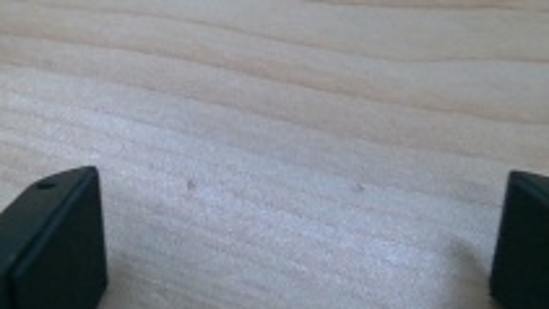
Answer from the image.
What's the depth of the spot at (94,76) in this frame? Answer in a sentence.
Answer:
Looking through the camera, the spot at (94,76) is about 123 mm away.
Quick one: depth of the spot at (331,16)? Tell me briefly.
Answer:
The depth of the spot at (331,16) is 133 mm.
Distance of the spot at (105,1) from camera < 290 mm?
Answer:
Yes
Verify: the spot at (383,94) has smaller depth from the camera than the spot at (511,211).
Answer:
No
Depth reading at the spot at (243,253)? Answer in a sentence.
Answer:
The z-distance from the camera to the spot at (243,253) is 103 mm.
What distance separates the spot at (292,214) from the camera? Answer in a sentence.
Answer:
The spot at (292,214) lies at roughly 107 mm from the camera.
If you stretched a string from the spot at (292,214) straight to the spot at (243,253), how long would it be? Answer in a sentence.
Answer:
A straight line from the spot at (292,214) to the spot at (243,253) would be 12 mm long.
